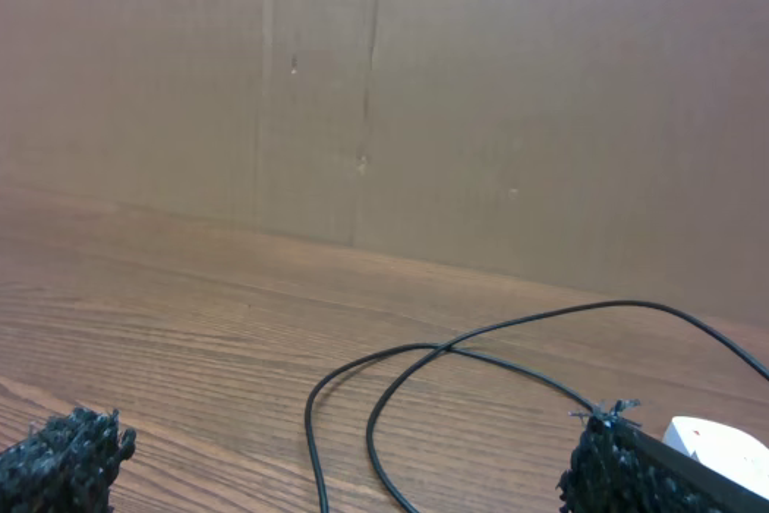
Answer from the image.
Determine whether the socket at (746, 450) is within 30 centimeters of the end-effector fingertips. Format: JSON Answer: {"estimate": false}
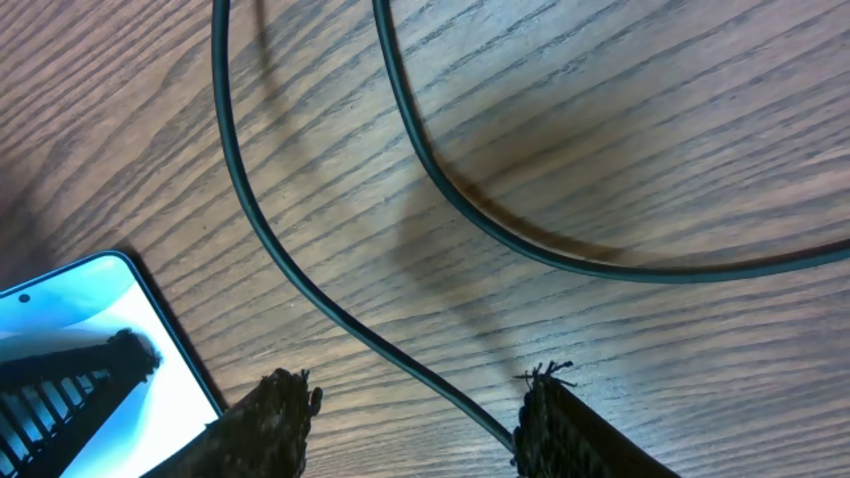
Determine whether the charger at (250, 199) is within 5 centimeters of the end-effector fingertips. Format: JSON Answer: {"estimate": false}
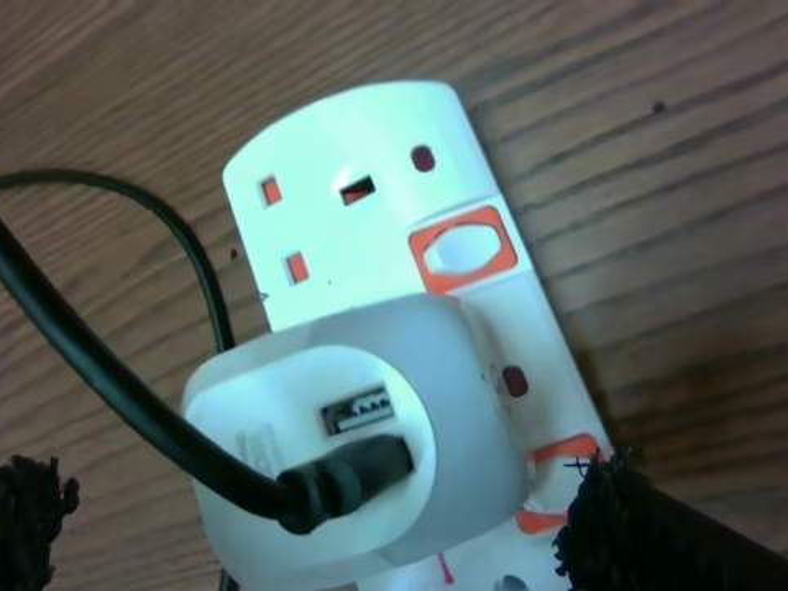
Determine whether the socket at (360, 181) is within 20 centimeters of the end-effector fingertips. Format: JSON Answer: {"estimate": true}
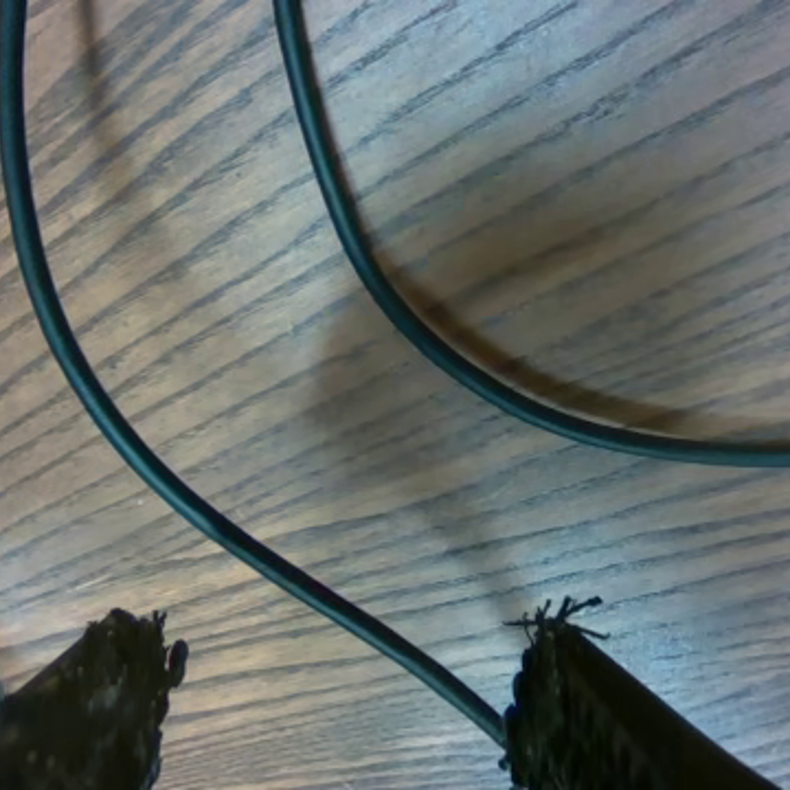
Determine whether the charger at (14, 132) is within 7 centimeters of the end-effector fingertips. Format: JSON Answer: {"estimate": false}
